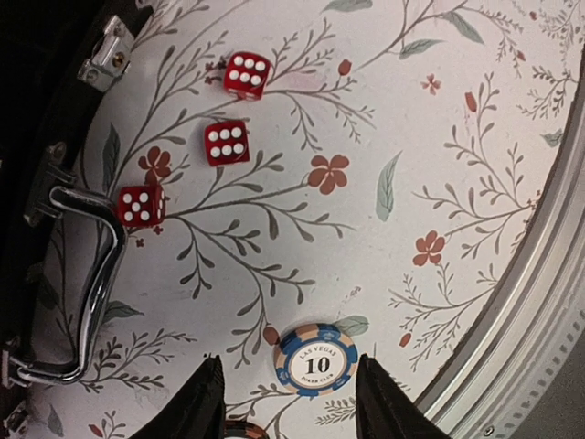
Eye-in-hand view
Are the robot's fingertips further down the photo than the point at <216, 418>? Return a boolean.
False.

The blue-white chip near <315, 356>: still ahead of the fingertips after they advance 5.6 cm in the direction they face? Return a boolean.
False

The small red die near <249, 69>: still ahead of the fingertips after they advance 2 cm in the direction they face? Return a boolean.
True

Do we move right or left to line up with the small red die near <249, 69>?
With the gripper as reference, the small red die near <249, 69> sits to the left.

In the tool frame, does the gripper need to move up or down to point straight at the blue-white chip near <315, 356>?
In the gripper frame, the vertical direction toward the blue-white chip near <315, 356> is down.

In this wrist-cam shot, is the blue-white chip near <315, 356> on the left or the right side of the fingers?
Measured against the claw, the blue-white chip near <315, 356> lies right.

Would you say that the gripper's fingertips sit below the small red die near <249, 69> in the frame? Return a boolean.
True.

